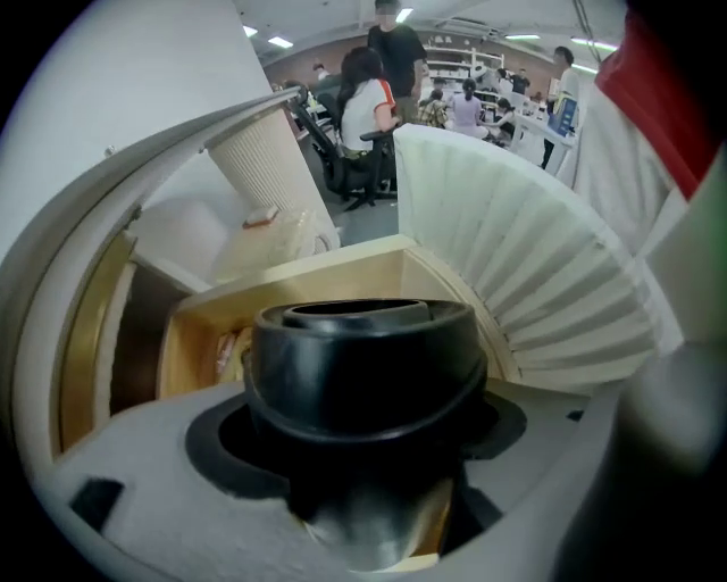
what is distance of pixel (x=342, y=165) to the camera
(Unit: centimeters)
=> 99.0 cm.
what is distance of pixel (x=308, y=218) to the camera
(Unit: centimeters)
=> 56.7 cm.
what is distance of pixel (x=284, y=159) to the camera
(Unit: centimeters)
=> 49.1 cm.
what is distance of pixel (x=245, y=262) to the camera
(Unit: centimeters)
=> 49.7 cm.
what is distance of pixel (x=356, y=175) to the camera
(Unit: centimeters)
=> 107.1 cm.
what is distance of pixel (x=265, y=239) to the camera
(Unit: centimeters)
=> 51.8 cm.
